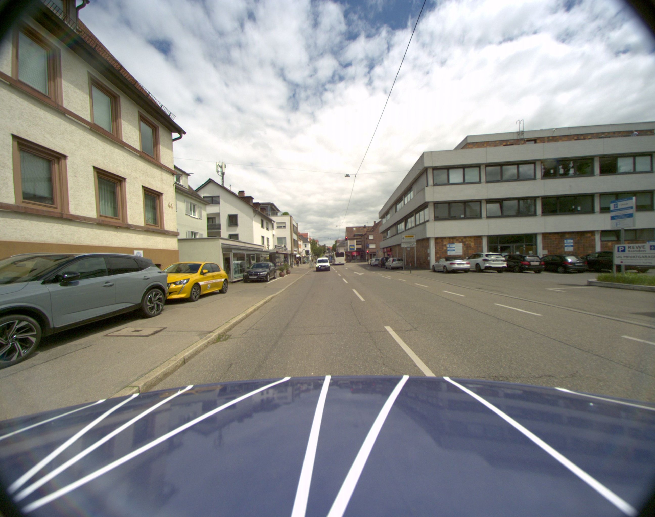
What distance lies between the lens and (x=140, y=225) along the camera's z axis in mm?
8734

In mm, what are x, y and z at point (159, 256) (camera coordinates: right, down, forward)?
(-7093, -194, 9640)

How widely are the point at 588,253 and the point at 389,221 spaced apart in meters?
25.7

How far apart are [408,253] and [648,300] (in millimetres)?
26430

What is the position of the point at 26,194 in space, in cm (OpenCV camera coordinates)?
(-730, -162, 556)

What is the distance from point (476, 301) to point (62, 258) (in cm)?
1261

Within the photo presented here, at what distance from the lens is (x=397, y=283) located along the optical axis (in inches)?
547

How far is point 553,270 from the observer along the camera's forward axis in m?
20.1

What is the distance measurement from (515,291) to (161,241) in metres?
15.3

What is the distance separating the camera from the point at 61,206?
615cm

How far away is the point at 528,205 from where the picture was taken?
2741 centimetres

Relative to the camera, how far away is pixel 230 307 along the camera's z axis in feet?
25.5

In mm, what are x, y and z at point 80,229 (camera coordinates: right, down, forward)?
(-7135, -901, 6599)

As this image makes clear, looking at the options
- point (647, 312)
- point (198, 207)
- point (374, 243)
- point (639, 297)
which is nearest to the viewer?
point (647, 312)

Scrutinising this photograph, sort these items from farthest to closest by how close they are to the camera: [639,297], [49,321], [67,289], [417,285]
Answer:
1. [417,285]
2. [639,297]
3. [67,289]
4. [49,321]

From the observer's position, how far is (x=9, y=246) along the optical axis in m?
5.11

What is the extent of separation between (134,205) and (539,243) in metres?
32.0

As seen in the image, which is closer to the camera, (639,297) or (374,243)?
(639,297)

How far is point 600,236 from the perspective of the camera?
895 inches

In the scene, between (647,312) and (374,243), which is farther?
(374,243)

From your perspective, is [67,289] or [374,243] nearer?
[67,289]

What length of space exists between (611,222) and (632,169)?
22.9m

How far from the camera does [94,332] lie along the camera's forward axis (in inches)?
200
